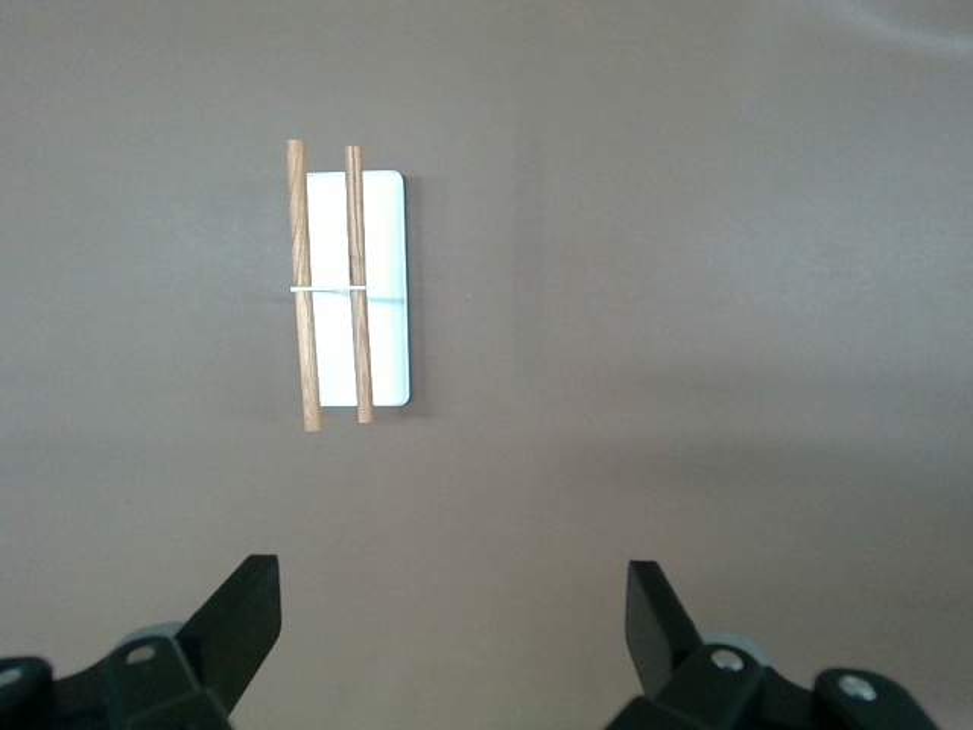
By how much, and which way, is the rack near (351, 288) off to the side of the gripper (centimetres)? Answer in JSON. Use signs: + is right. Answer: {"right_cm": -11.3}
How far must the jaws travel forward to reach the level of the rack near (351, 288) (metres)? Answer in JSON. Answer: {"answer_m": 0.363}
